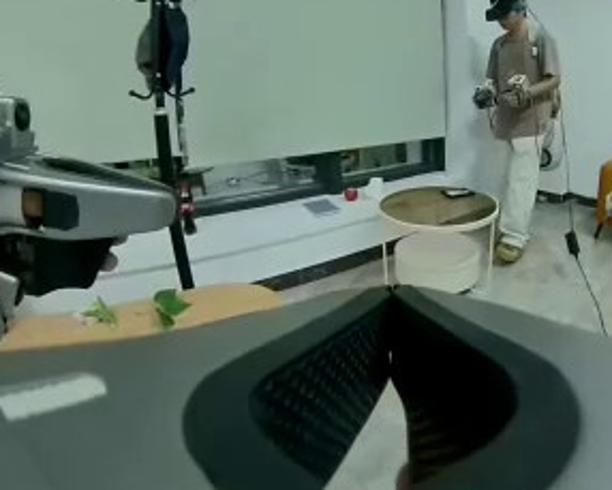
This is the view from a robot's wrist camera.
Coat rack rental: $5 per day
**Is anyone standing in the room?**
Yes, a person is standing at the upper right.

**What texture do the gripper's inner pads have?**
The black inner pads have a grid-like, ridged texture.

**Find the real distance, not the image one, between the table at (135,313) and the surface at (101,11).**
130 cm

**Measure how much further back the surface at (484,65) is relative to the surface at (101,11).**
56 cm

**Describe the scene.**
A gripper's dark jaws fill the foreground, with a silver and black robotic part at the left and green leaves on a light wooden surface. Behind them are a coat rack, a large pale shade over a window and a round table. A person in a headset, brown top and white trousers stands near the wall.

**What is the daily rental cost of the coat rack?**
The coat rack costs $5 per day to rent.

